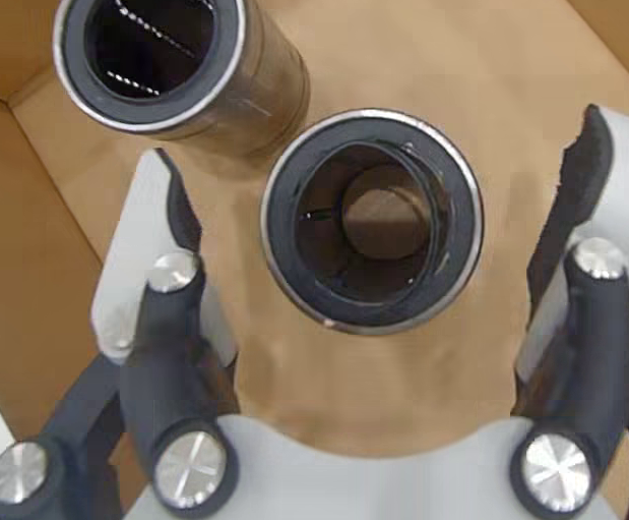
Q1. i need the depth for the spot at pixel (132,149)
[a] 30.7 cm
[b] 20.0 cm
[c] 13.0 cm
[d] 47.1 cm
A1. [b] 20.0 cm

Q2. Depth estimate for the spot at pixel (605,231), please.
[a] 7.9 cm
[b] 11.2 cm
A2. [a] 7.9 cm

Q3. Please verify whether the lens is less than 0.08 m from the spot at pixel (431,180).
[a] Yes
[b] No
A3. [b] No

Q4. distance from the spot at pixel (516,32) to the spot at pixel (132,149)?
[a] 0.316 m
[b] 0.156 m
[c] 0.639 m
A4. [b] 0.156 m

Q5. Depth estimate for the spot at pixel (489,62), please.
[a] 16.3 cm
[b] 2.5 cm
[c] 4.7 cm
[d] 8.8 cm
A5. [a] 16.3 cm

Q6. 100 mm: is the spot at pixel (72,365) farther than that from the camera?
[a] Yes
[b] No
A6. [a] Yes

